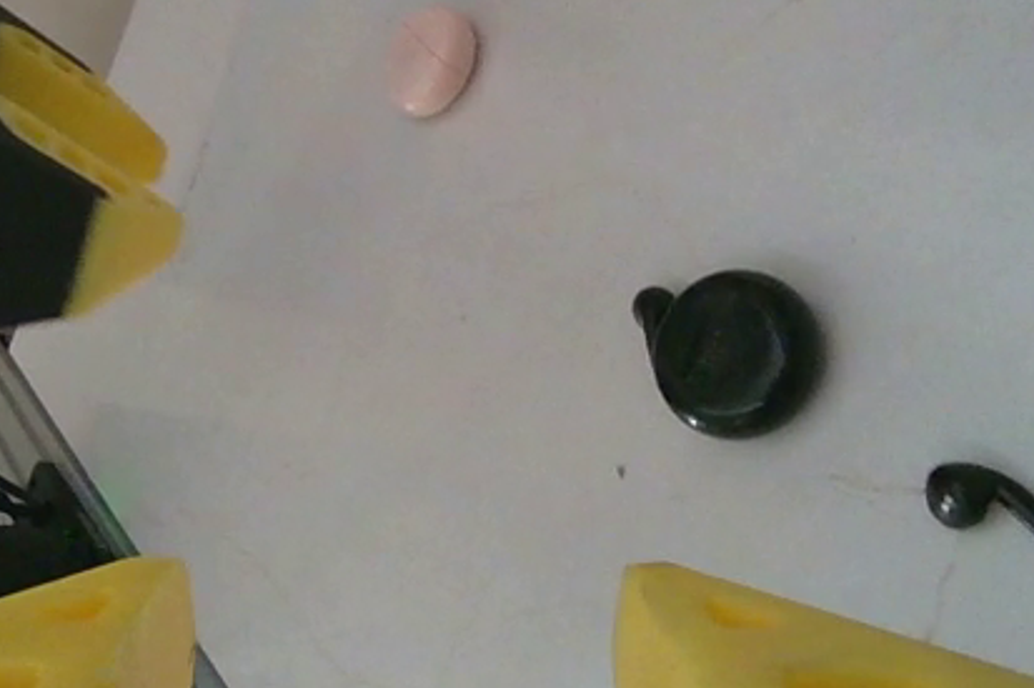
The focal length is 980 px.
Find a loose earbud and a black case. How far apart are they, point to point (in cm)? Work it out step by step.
Loose earbud: at (962, 496), depth ~ 23.1 cm
Black case: at (734, 351), depth ~ 27.5 cm
Offset across the image ~ 4.9 cm
Depth offset = 27.5 - 23.1 = 4.4 cm
Total distance = sqrt(offset across the image**2 + depth offset**2) = sqrt(4.9**2 + 4.4**2) = 6.6 cm
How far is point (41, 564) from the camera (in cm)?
53.8
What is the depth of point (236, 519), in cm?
47.4
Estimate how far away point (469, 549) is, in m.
0.356
